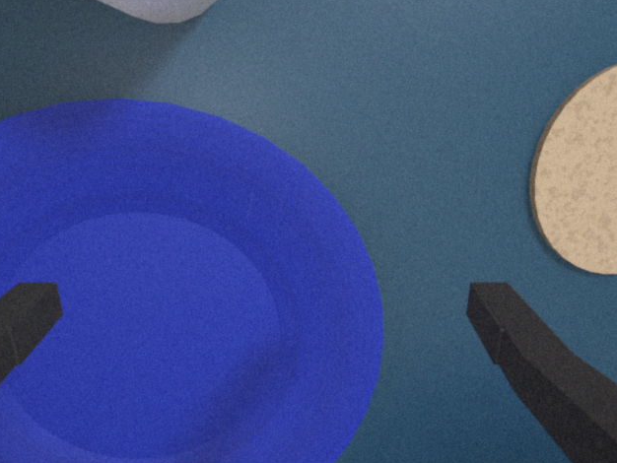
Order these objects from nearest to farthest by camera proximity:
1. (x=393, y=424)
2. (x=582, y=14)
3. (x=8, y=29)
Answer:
(x=8, y=29) → (x=582, y=14) → (x=393, y=424)

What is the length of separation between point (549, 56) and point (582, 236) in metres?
0.080

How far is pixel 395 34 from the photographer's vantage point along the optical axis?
193 millimetres

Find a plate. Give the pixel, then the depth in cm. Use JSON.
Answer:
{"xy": [178, 294], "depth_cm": 20.4}

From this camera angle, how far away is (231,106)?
19.1 cm

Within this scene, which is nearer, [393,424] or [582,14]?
[582,14]

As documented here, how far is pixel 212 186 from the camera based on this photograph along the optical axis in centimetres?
18.7

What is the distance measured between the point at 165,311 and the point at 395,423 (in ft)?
0.400

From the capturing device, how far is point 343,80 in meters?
0.195

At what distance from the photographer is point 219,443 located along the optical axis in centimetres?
22.5

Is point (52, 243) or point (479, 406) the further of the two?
point (479, 406)

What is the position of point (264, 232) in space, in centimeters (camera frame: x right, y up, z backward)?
(-1.7, -0.1, -19.7)

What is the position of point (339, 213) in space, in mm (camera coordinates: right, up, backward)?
(12, 7, -193)

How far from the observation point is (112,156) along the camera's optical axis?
17.8 centimetres

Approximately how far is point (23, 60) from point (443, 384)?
0.719 ft

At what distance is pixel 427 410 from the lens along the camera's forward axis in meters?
0.244

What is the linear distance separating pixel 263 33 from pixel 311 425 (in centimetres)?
16.1

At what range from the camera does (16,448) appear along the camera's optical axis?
0.675ft
